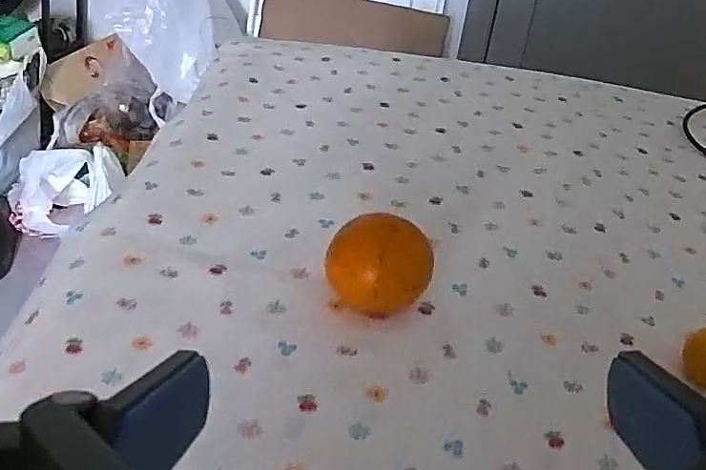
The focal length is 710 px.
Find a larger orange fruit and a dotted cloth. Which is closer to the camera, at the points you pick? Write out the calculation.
Larger orange fruit: pixel (380, 263), depth ~ 27.1 cm
Dotted cloth: pixel (454, 422), depth ~ 24.3 cm
Depths: 24.3 < 27.1
Answer: dotted cloth
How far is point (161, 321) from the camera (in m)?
0.26
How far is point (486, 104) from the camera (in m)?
0.49
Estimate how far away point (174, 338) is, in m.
0.25
